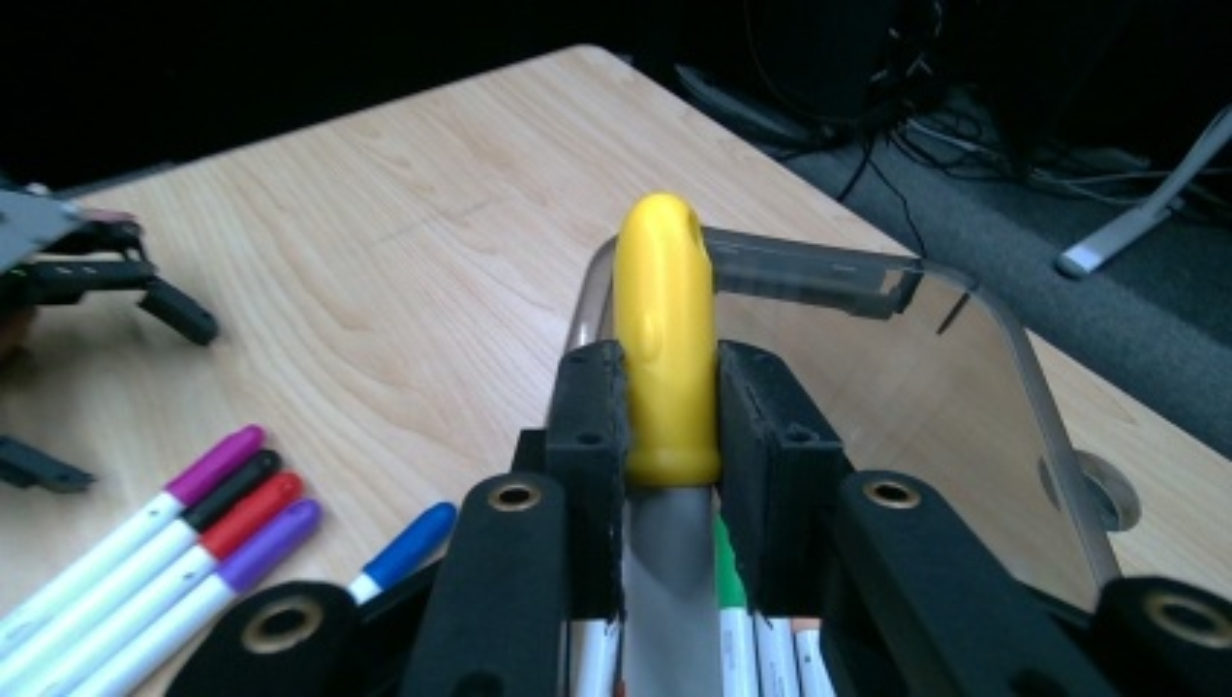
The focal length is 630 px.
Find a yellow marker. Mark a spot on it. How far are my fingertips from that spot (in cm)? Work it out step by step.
Where the fingertips would meet: pixel (664, 385), depth ≈ 11.2 cm
Yellow marker: pixel (661, 274), depth ≈ 11.0 cm
Forward = object depth − fingertip depth = 11.0 − 11.2 = -0.2 cm
Right of the fingertips ≈ -0.1 cm
Down from the fingertips ≈ -1.9 cm
Distance = √(forward² + right² + down²) = √((-0.2)² + (-0.1)² + (-1.9)²) = 1.9 cm
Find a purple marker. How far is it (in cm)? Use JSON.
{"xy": [283, 532], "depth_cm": 27.9}
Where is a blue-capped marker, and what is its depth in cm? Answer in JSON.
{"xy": [428, 530], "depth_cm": 28.6}
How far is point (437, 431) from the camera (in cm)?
33.4
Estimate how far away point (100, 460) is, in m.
0.31
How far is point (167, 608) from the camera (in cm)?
25.9
